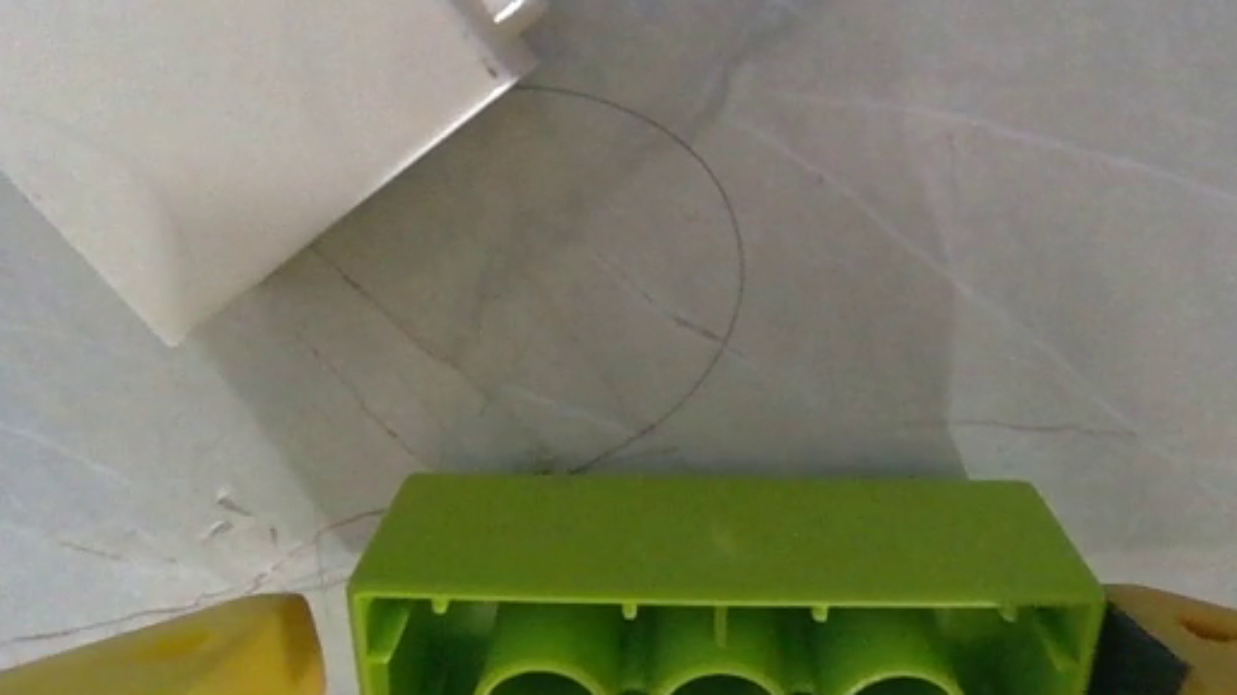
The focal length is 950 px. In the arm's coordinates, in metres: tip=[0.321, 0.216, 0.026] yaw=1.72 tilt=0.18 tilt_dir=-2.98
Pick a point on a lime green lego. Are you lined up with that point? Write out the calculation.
Lime green lego: pixel (724, 536)
Where the gripper would land: (691, 643)
Error right in the picture ≈ 0.003 m
Error up in the picture ≈ 0.013 m
Picture right, in the arm's axes = (cos(yaw), sin(yaw)) = (cos(1.72), sin(1.72)) = (-0.149, 0.989)
Picture up, in the arm's axes = (-sin(yaw), cos(yaw)) = (-0.989, -0.149)
Move = error right · picture right + error up · picture up = 0.003 · (-0.149, 0.989) + 0.013 · (-0.989, -0.149) = (-0.013, 0.001) m
Target = tip + move = (0.321, 0.216) + (-0.013, 0.001) = (0.308, 0.217) m
Length of the move = √((-0.013)² + 0.001²) = 0.013 m
Lined up (within 0.02 m)? 0.013 < 0.02, so yes
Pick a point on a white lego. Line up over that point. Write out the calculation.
White lego: pixel (206, 42)
Where the gripper would land: (691, 643)
Error right in the picture ≈ -0.037 m
Error up in the picture ≈ 0.057 m
Picture right, in the arm's axes = (cos(yaw), sin(yaw)) = (cos(1.72), sin(1.72)) = (-0.149, 0.989)
Picture up, in the arm's axes = (-sin(yaw), cos(yaw)) = (-0.989, -0.149)
Move = error right · picture right + error up · picture up = -0.037 · (-0.149, 0.989) + 0.057 · (-0.989, -0.149) = (-0.051, -0.045) m
Target = tip + move = (0.321, 0.216) + (-0.051, -0.045) = (0.270, 0.171) m
Length of the move = √((-0.051)² + (-0.045)²) = 0.068 m
Lined up before moving (within 0.02 m)? 0.068 ≥ 0.02, so no
